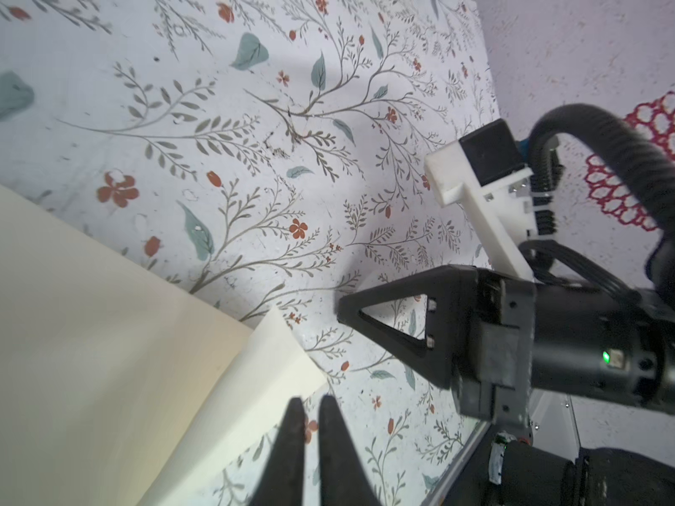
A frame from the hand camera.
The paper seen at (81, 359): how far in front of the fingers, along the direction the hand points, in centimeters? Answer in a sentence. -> The approach depth from the fingertips to the paper seen at (81, 359) is about 3.0 cm.
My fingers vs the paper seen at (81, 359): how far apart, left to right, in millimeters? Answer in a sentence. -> For the fingers to line up with the paper seen at (81, 359), the hand should shift 99 mm left.
